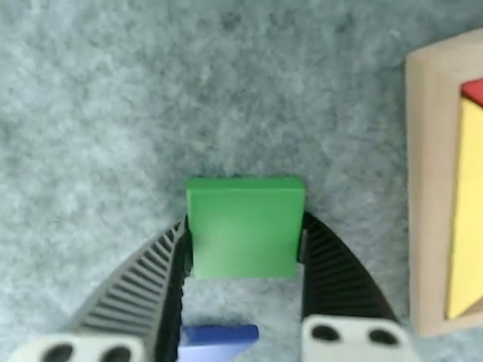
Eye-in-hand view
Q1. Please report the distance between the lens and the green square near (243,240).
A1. Around 112 mm.

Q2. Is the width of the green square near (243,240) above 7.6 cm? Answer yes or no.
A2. No.

